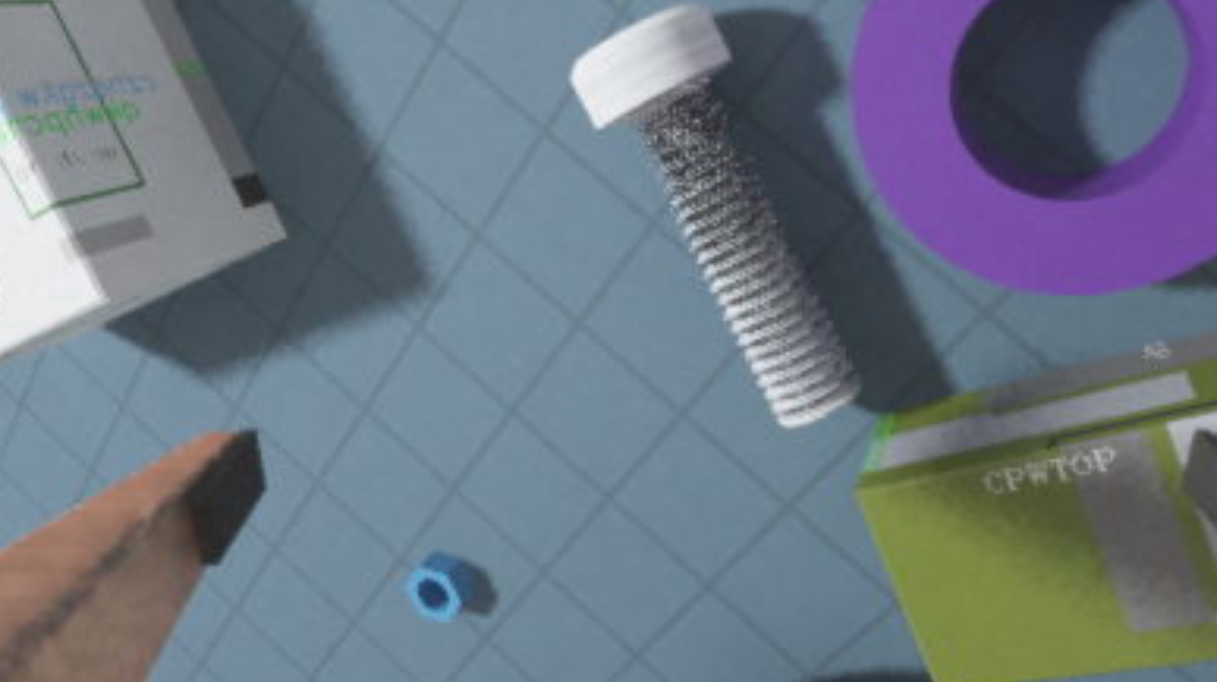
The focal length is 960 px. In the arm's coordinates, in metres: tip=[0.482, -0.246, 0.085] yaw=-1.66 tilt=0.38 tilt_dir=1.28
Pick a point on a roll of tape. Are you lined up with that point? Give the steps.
Roll of tape: at (1202, 143)
Spot straight below the gripper: (836, 288)
Error right in the picture ≈ 0.049 m
Error up in the picture ≈ 0.033 m
Picture right, in the arm's axes = (cos(yaw), sin(yaw)) = (cos(-1.66), sin(-1.66)) = (-0.089, -0.996)
Picture up, in the arm's axes = (-sin(yaw), cos(yaw)) = (0.996, -0.089)
Move = error right · picture right + error up · picture up = 0.049 · (-0.089, -0.996) + 0.033 · (0.996, -0.089) = (0.029, -0.052) m
Goal = tip + move = (0.482, -0.246) + (0.029, -0.052) = (0.511, -0.298) m
Distance to move = √(0.029² + (-0.052)²) = 0.060 m
Lined up (within 0.02 m)? 0.060 ≥ 0.02, so no
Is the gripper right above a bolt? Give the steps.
Bolt: at (721, 205)
Spot straight below the gripper: (836, 288)
Error right in the picture ≈ -0.017 m
Error up in the picture ≈ 0.018 m
Picture right, in the arm's axes = (cos(yaw), sin(yaw)) = (cos(-1.66), sin(-1.66)) = (-0.089, -0.996)
Picture up, in the arm's axes = (-sin(yaw), cos(yaw)) = (0.996, -0.089)
Move = error right · picture right + error up · picture up = -0.017 · (-0.089, -0.996) + 0.018 · (0.996, -0.089) = (0.019, 0.015) m
Goal = tip + move = (0.482, -0.246) + (0.019, 0.015) = (0.501, -0.231) m
Distance to move = √(0.019² + 0.015²) = 0.024 m
Lined up (within 0.02 m)? 0.024 ≥ 0.02, so no
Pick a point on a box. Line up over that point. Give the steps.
Box: at (1083, 513)
Spot straight below the gripper: (836, 288)
Error right in the picture ≈ 0.042 m
Error up in the picture ≈ -0.018 m
Picture right, in the arm's axes = (cos(yaw), sin(yaw)) = (cos(-1.66), sin(-1.66)) = (-0.089, -0.996)
Picture up, in the arm's axes = (-sin(yaw), cos(yaw)) = (0.996, -0.089)
Move = error right · picture right + error up · picture up = 0.042 · (-0.089, -0.996) + (-0.018) · (0.996, -0.089) = (-0.022, -0.040) m
Goal = tip + move = (0.482, -0.246) + (-0.022, -0.040) = (0.460, -0.286) m
Distance to move = √((-0.022)² + (-0.040)²) = 0.046 m
Lined up to begin with (within 0.02 m)? 0.046 ≥ 0.02, so no
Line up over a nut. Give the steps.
Nut: at (432, 592)
Spot straight below the gripper: (836, 288)
Error right in the picture ≈ -0.088 m
Error up in the picture ≈ -0.084 m
Picture right, in the arm's axes = (cos(yaw), sin(yaw)) = (cos(-1.66), sin(-1.66)) = (-0.089, -0.996)
Picture up, in the arm's axes = (-sin(yaw), cos(yaw)) = (0.996, -0.089)
Move = error right · picture right + error up · picture up = -0.088 · (-0.089, -0.996) + (-0.084) · (0.996, -0.089) = (-0.076, 0.095) m
Goal = tip + move = (0.482, -0.246) + (-0.076, 0.095) = (0.406, -0.151) m
Distance to move = √((-0.076)² + 0.095²) = 0.122 m
Lined up to begin with (within 0.02 m)? 0.122 ≥ 0.02, so no
